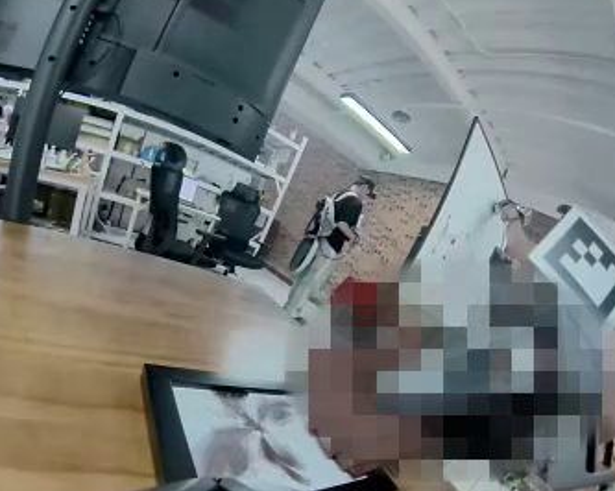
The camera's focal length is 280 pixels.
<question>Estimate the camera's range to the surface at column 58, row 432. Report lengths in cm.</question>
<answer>6.9cm or so.</answer>
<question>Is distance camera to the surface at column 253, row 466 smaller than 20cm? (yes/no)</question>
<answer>yes</answer>
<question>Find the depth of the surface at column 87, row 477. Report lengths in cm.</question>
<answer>Around 6.0cm.</answer>
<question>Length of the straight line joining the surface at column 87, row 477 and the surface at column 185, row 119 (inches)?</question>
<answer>24.1in</answer>
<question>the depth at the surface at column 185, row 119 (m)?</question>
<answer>I'd estimate 0.537m.</answer>
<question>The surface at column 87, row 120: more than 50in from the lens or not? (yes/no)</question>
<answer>yes</answer>
